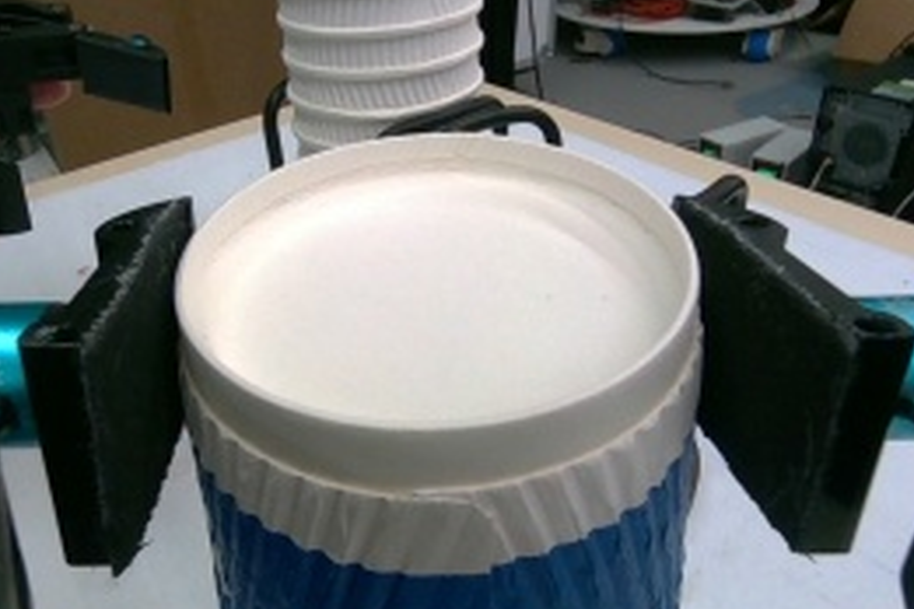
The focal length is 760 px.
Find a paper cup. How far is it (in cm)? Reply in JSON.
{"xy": [439, 327], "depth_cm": 8.3}
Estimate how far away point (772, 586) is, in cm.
24.9
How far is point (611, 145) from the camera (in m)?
0.56
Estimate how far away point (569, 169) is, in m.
0.10
